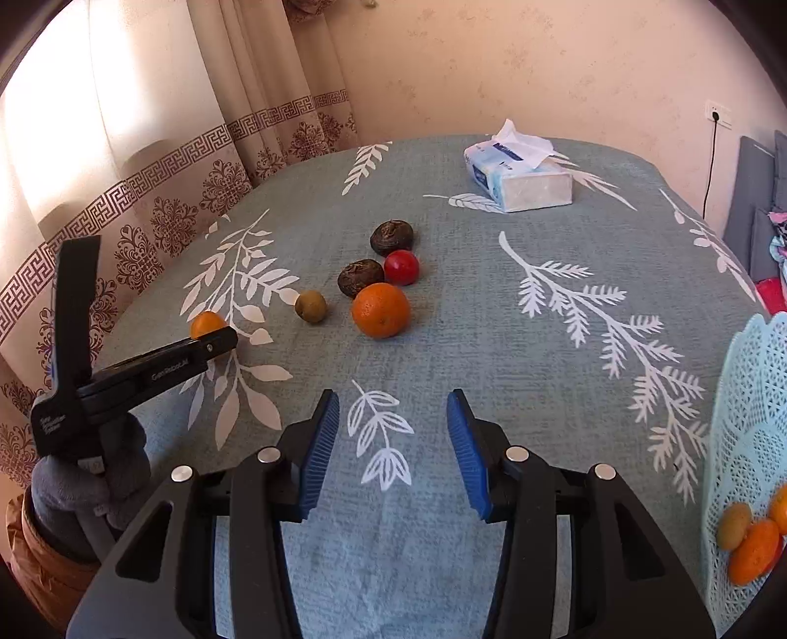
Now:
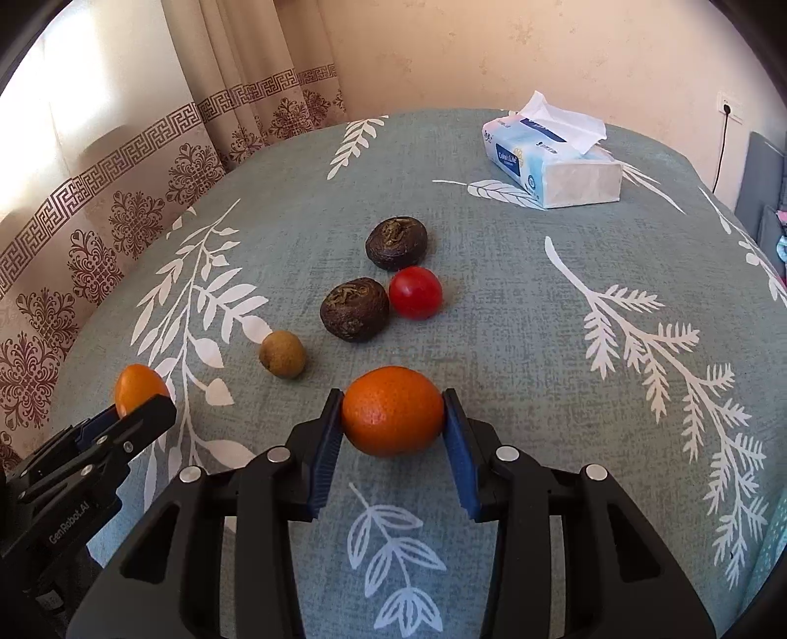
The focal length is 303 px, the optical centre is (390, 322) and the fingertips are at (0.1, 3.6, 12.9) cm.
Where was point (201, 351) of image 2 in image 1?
[246, 313]
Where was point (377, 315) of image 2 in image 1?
[376, 280]
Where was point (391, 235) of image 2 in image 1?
[387, 232]
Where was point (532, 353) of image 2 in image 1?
[479, 302]
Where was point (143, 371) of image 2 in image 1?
[210, 314]
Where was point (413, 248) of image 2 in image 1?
[402, 240]
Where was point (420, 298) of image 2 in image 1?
[404, 269]
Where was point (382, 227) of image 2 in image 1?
[381, 227]
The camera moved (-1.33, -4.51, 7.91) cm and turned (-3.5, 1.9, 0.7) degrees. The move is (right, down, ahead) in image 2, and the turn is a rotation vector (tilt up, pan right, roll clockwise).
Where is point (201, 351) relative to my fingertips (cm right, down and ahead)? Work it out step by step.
In image 1: (246, 313)
Lens distortion: too large to triangulate
Depth: about 19.0 cm
Right of the camera: about -13.7 cm
Down from the camera: about 2.1 cm
Offset = (right, down, depth) - fingertips = (-13.7, 2.1, 19.0) - (0.1, 3.6, 12.9) = (-13.8, -1.5, 6.1) cm
Would the fingertips close on that exact spot? no
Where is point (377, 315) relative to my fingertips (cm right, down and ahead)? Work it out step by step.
In image 1: (376, 280)
Lens distortion: small
With the camera's turn undone = (376, 280) rotated by (3.5, -1.9, -0.7) degrees = (365, 261)
Shift in y = 261 - 315 = -54 px
Pixels from centre = 261 - 322 = -61 px
Depth = (focal length * move down - pixels from centre * move ahead) / shift = (303 * (-4.51) - (-61) * 7.91) / (-54) = (-1366.53 - (-482.51)) / (-54) = -884.02 / (-54) = 16.4 cm
Right of the camera = (x - centre x) * depth / focal length = (377 - 390) * 16.4 / 303 = -0.7 cm
Down from the camera = (y - centre y) * depth / focal length = (315 - 322) * 16.4 / 303 = -0.4 cm
Offset = (right, down, depth) - fingertips = (-0.7, -0.4, 16.4) - (0.1, 3.6, 12.9) = (-0.8, -4.0, 3.5) cm
Would the fingertips close on that exact spot? no
